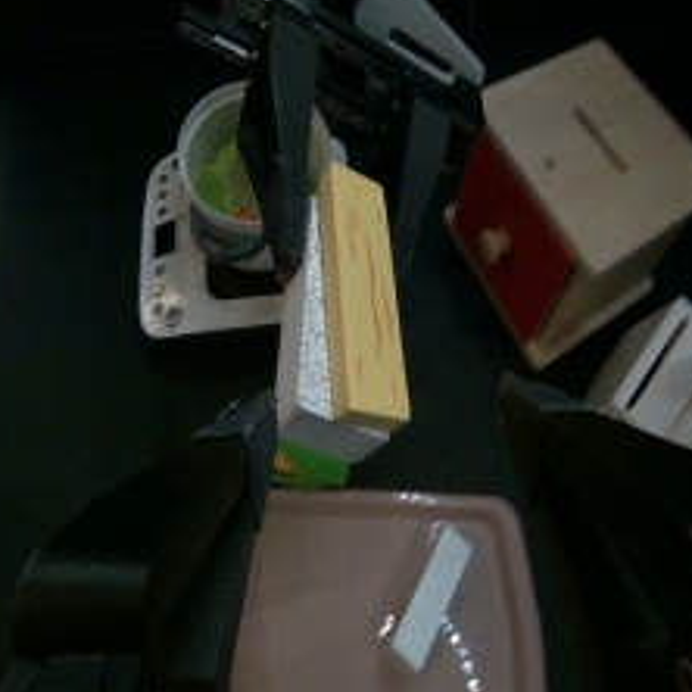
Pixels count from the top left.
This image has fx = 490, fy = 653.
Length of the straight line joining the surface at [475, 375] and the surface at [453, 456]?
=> 2.3 inches
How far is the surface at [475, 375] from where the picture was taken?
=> 15.7 inches
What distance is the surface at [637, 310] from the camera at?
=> 16.4 inches
